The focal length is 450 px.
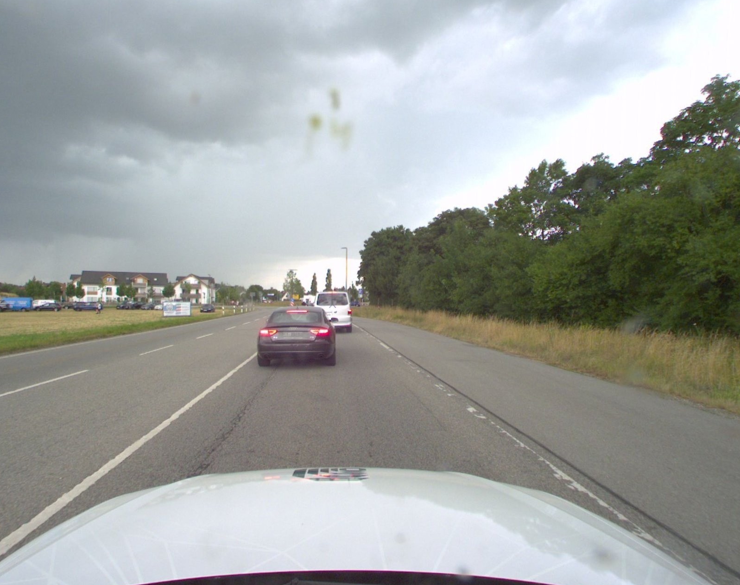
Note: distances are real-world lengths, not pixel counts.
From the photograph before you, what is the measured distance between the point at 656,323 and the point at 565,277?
3.96m

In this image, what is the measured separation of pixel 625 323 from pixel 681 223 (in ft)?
18.7

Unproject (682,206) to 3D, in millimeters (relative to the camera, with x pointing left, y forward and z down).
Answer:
(-10532, 16610, -2886)

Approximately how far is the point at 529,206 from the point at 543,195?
309cm

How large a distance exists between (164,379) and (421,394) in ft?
16.7

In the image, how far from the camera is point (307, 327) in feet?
31.8

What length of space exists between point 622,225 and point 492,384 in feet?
37.7

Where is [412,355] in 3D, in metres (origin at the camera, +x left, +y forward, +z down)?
(-1.11, 12.65, 1.73)

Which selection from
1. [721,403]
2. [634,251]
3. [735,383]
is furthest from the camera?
[634,251]

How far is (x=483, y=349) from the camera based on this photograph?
15635 millimetres

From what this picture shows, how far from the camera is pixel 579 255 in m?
20.7

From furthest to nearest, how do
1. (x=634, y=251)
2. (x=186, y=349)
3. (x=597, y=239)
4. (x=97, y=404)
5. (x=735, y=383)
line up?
(x=597, y=239), (x=634, y=251), (x=186, y=349), (x=735, y=383), (x=97, y=404)

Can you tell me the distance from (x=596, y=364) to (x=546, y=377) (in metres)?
2.21

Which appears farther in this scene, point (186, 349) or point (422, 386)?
point (186, 349)

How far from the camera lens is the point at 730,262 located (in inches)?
588

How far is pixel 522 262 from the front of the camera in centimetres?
2563

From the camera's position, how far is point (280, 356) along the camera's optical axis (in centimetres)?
955

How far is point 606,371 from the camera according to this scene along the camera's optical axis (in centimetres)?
1075

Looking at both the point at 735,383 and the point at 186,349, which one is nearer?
the point at 735,383

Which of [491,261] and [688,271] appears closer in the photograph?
[688,271]

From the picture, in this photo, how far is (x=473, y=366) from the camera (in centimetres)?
1076

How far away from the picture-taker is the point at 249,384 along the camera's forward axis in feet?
26.5

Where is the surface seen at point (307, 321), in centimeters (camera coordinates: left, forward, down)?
(143, 983, 65)
